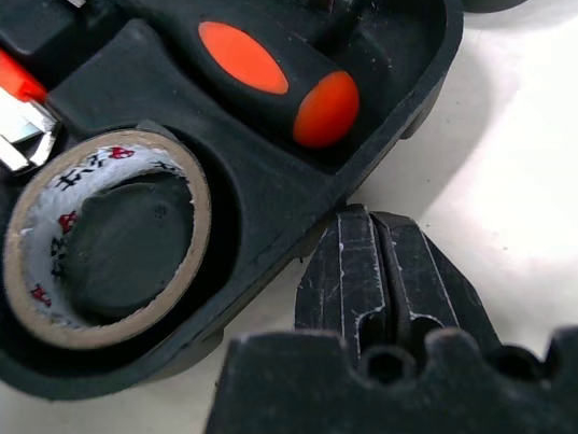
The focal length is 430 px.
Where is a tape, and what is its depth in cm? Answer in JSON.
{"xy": [102, 233], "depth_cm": 10.6}
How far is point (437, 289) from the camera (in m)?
0.072
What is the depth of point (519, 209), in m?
0.113
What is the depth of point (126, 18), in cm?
13.1
